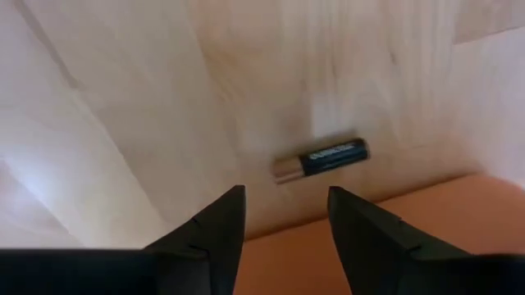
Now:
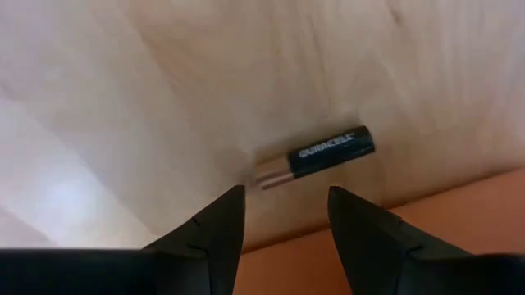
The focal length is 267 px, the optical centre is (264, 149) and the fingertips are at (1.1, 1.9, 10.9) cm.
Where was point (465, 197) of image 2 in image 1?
[431, 198]
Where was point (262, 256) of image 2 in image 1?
[268, 242]
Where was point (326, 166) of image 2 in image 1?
[330, 168]
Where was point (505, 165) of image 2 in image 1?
[459, 172]
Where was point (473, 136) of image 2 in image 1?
[439, 151]
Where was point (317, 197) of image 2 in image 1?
[320, 193]
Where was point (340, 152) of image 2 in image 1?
[343, 157]
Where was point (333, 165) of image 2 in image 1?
[336, 167]
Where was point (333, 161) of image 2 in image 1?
[337, 163]
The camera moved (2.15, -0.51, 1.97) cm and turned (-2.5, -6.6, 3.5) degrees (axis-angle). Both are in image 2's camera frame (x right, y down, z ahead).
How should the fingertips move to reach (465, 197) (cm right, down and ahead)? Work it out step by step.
Match in image 1: (431, 198)
Lens distortion: small
With the camera's turn undone = (431, 198) rotated by (2.5, 6.6, -3.5) degrees = (479, 178)
Disparity in y = 178 − 197 = -19 px
Pixels from centre = 178 − 149 = 29 px
Depth = (focal length × move down − pixels from centre × move ahead) ÷ disparity = (267 × (-0.51) − 29 × 1.97) ÷ (-19) = (-136.17 − 57.13) ÷ (-19) = -193.3 ÷ (-19) = 10.2 cm
Right of the camera = (x − centre x) × depth ÷ focal length = (465 − 264) × 10.2 ÷ 267 = 7.7 cm
Down from the camera = (y − centre y) × depth ÷ focal length = (197 − 149) × 10.2 ÷ 267 = 1.8 cm
Offset = (right, down, depth) − fingertips = (7.7, 1.8, 10.2) − (1.1, 1.9, 10.9) = (6.6, -0.1, -0.7) cm
Between the fingers? no
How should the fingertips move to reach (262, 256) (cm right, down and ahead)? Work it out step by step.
Match in image 1: (268, 242)
Lens distortion: small
With the camera's turn undone = (268, 242) rotated by (2.5, 6.6, -3.5) degrees = (304, 229)
Disparity in x = 304 − 262 = 42 px
Pixels from centre = 304 − 264 = 40 px
Depth = (focal length × move right − pixels from centre × move ahead) ÷ disparity = (267 × 2.15 − 40 × 1.97) ÷ 42 = (574.05 − 78.8) ÷ 42 = 495.25 ÷ 42 = 11.8 cm
Right of the camera = (x − centre x) × depth ÷ focal length = (262 − 264) × 11.8 ÷ 267 = -0.1 cm
Down from the camera = (y − centre y) × depth ÷ focal length = (256 − 149) × 11.8 ÷ 267 = 4.7 cm
Offset = (right, down, depth) − fingertips = (-0.1, 4.7, 11.8) − (1.1, 1.9, 10.9) = (-1.2, 2.8, 0.9) cm
Between the fingers? no
